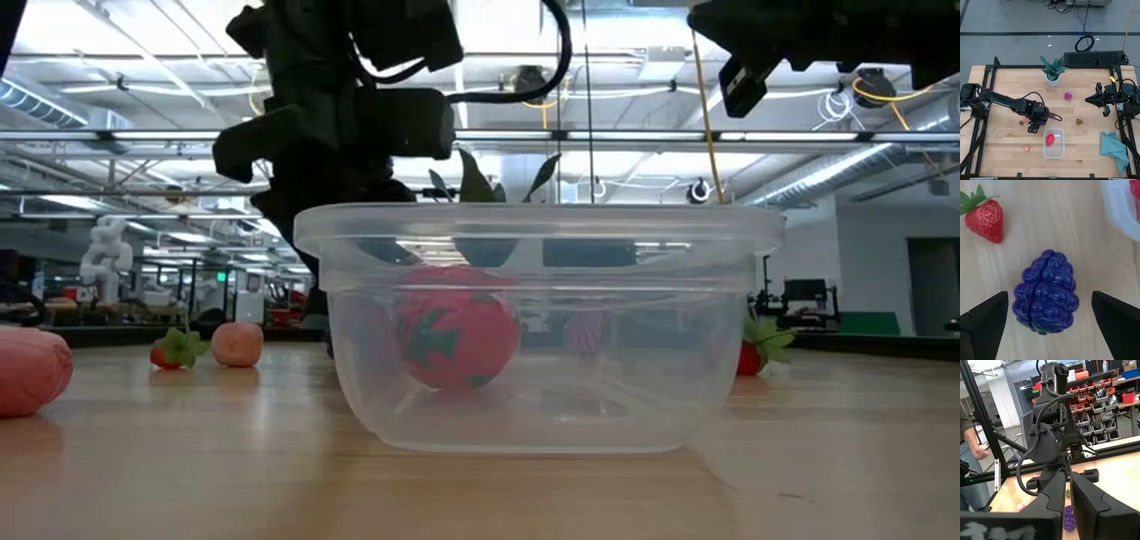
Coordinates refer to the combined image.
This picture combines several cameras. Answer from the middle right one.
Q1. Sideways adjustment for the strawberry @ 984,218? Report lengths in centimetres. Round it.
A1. left by 5

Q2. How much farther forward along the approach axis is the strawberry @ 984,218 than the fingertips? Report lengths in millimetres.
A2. 30

